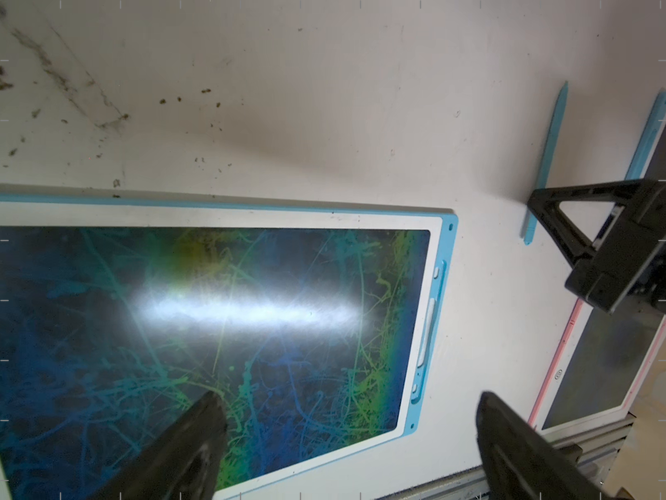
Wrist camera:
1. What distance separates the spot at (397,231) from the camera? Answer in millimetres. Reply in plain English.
It's 184 mm away.
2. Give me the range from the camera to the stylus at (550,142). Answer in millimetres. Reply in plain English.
Depth: 215 mm.
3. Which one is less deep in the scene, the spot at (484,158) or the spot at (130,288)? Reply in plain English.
Looks like the spot at (130,288).
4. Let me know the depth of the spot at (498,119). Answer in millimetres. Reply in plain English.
Maybe 191 mm.
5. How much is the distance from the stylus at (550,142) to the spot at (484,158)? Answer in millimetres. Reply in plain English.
Around 72 mm, point to point.
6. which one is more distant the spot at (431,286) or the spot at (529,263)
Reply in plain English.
Probably the spot at (529,263).
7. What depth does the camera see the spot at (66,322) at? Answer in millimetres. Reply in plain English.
Roughly 134 mm from the viewpoint.
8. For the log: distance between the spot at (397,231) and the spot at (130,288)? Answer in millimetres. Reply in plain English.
About 149 mm, straight-line.
